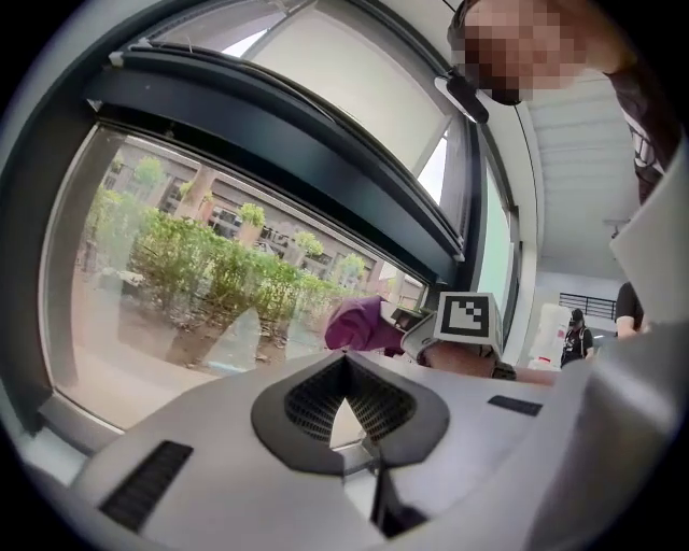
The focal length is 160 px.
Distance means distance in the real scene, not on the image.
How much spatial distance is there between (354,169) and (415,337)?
234 millimetres

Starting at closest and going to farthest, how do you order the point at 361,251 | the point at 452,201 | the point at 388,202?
the point at 388,202, the point at 361,251, the point at 452,201

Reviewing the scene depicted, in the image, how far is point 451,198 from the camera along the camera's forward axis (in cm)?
42.1

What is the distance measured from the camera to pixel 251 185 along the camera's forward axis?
0.20 metres

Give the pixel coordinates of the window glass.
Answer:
(194, 269)

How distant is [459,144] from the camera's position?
0.43 m

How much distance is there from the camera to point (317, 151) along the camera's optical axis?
167 mm

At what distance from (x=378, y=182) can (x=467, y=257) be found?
0.32 m

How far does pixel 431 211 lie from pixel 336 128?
210 millimetres

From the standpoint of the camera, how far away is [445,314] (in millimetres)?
167

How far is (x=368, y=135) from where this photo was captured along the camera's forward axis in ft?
0.61

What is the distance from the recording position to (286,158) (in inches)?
6.03

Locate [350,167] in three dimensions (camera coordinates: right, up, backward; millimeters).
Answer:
(8, 139, -192)

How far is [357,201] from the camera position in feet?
0.68

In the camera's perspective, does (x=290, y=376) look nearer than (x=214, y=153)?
Yes

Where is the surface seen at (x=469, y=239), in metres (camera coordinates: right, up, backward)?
(0.335, 0.089, -0.367)

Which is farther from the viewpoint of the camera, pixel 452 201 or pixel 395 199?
pixel 452 201

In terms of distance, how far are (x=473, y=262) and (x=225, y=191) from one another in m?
0.54
